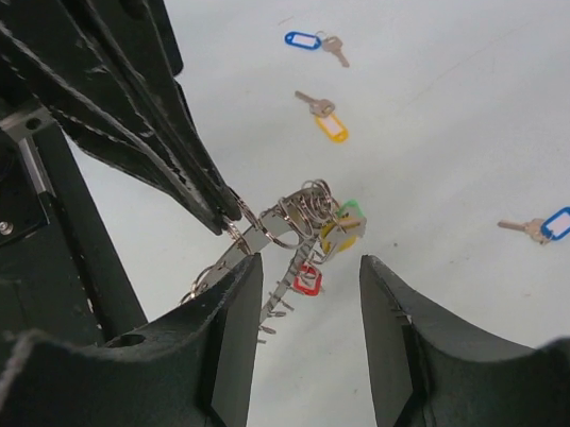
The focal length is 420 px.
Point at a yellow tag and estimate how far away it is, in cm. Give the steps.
Position in the image: (332, 125)
Edge pixels: (324, 117), (344, 140)
Size in pixels = √((344 - 324)² + (140 - 117)²) = 30 px
Physical size ≈ 3.7 cm
Depth = focal length · physical size / size in pixels = 420 · 3.7 / 30 = 51.8 cm
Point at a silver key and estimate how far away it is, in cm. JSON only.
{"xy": [322, 107], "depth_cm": 48.9}
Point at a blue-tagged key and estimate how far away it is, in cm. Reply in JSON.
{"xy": [558, 224], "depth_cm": 42.0}
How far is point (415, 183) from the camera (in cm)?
44.7
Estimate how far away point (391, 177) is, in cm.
45.1
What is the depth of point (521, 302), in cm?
39.4
